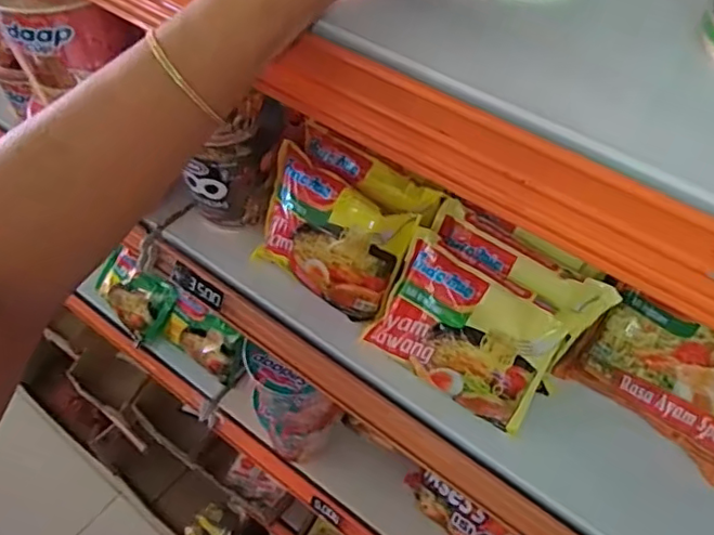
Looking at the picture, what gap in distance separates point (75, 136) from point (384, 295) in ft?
1.017

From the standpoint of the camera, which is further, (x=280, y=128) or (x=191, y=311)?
(x=191, y=311)

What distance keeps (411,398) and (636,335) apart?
21.1 cm

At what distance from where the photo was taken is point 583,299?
46.1cm

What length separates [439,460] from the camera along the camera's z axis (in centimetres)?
59.8

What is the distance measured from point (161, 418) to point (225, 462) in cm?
17.8

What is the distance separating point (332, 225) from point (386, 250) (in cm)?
4.9

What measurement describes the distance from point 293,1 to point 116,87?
0.080m

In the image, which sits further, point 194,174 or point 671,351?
point 194,174

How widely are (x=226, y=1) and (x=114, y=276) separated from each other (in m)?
0.804

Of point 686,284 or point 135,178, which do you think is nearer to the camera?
point 686,284

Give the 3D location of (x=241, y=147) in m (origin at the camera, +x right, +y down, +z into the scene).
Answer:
(-0.095, -0.098, 0.511)

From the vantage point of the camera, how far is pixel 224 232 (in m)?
0.592

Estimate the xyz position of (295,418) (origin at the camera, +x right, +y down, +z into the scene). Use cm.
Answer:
(-7.1, 17.3, 71.5)

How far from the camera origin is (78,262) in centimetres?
28.6

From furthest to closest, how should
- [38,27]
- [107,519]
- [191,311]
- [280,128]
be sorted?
1. [107,519]
2. [191,311]
3. [280,128]
4. [38,27]

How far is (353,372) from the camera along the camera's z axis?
1.892 feet

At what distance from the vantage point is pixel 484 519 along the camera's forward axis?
70.4 centimetres

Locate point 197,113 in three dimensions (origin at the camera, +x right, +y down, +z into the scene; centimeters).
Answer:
(-6.9, -6.7, 27.0)

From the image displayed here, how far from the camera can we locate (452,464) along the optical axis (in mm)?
594

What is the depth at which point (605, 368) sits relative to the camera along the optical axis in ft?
1.566

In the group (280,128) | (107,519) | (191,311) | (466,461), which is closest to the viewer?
(280,128)

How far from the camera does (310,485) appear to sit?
82.9cm
